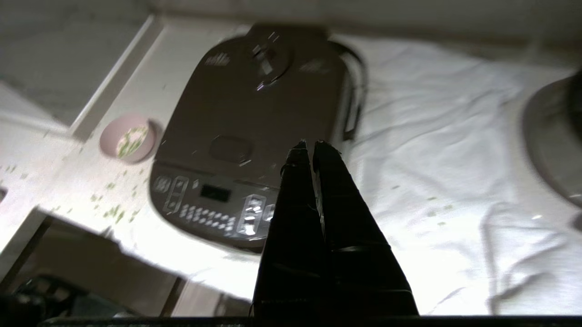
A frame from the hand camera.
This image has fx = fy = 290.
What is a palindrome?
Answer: A palindrome is a word or phrase that reads the same forwards and backwards.
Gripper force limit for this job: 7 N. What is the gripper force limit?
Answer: 7 N
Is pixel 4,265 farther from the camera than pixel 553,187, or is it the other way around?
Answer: Pixel 4,265
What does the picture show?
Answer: A dark multicooker with a control panel sits on a white surface beside a small pink bowl and a white cloth, with a black gripper in front.
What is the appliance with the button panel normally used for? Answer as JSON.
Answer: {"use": "cooking food"}
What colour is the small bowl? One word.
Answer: Pink
